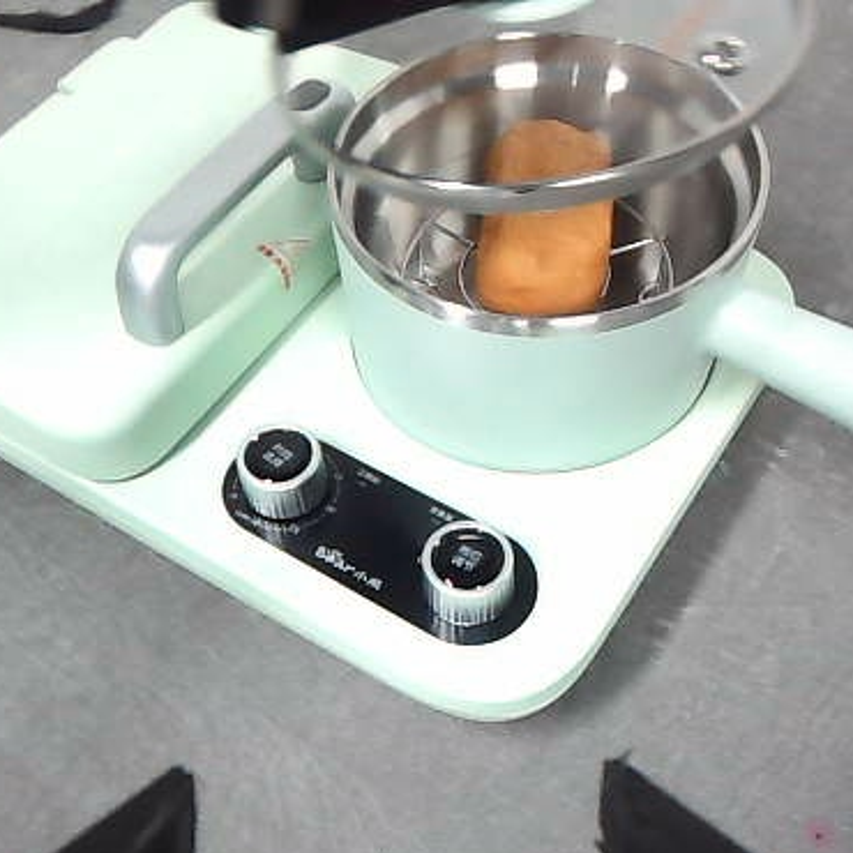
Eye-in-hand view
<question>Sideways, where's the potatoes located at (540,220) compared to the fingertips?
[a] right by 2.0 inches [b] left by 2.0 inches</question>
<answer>a</answer>
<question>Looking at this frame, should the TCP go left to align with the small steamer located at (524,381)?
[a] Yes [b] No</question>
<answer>b</answer>
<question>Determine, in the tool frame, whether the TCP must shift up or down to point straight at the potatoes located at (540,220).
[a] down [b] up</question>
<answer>b</answer>
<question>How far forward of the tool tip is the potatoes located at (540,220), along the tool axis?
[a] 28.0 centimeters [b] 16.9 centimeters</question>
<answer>a</answer>
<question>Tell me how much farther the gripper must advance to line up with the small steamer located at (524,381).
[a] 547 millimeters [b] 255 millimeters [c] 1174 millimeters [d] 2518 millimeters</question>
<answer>b</answer>
